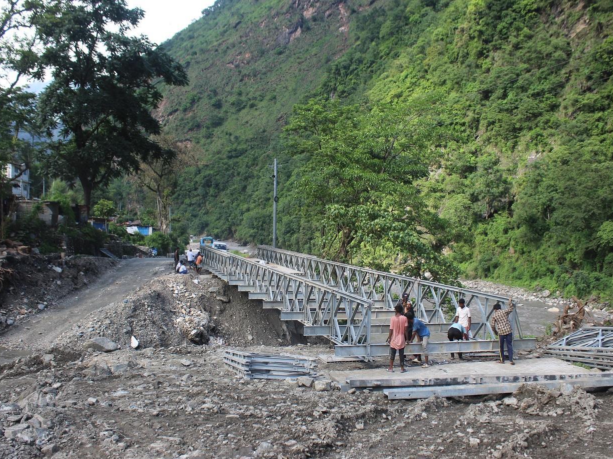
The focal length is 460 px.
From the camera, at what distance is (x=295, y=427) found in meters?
6.12

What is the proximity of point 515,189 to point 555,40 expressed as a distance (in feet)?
50.5

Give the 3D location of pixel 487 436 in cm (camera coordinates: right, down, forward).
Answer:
(241, 276, 605)

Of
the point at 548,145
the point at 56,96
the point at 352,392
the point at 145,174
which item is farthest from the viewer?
the point at 145,174

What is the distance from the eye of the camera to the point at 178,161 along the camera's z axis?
125 feet

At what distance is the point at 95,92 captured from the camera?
23013 millimetres

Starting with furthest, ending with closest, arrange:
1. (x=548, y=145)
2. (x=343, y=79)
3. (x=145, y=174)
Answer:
(x=343, y=79), (x=145, y=174), (x=548, y=145)

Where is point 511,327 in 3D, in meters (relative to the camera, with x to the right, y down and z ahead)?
(3.96, 1.89, 8.74)

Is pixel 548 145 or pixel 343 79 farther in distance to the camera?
pixel 343 79

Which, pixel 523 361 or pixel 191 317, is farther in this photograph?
pixel 191 317

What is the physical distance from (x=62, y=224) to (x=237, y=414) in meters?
19.3

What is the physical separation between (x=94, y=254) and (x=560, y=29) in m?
41.8

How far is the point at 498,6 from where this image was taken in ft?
150

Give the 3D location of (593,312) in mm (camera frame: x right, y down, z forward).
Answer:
(14753, 4281, 23282)

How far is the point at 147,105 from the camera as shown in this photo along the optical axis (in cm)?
2662

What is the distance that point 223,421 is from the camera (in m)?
6.36

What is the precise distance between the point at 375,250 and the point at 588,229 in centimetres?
1693

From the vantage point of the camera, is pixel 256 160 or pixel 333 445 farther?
pixel 256 160

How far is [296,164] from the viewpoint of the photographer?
62305mm

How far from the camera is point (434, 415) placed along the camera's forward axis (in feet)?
22.3

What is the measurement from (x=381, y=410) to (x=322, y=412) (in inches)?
37.6

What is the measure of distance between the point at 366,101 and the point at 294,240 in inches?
796

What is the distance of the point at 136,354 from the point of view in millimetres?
10809
